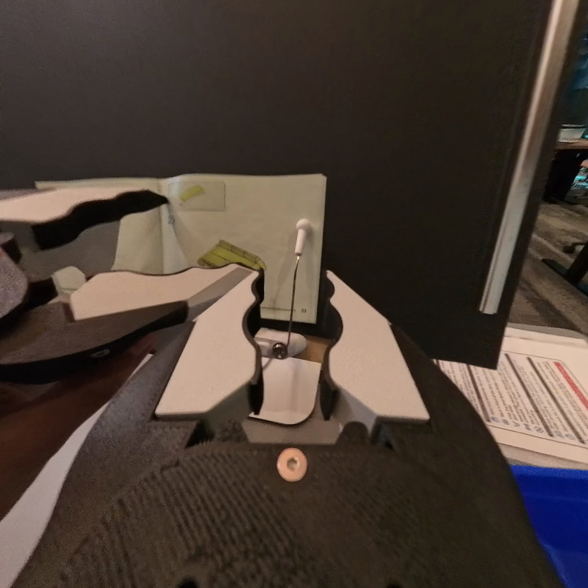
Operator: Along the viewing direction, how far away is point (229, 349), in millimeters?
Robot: 81 millimeters
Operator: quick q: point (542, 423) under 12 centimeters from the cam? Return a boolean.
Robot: false
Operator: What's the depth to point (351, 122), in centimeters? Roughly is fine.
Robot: 15 centimeters
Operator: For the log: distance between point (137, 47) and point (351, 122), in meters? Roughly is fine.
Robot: 0.17 meters
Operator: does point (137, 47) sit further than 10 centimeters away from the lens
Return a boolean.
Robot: true
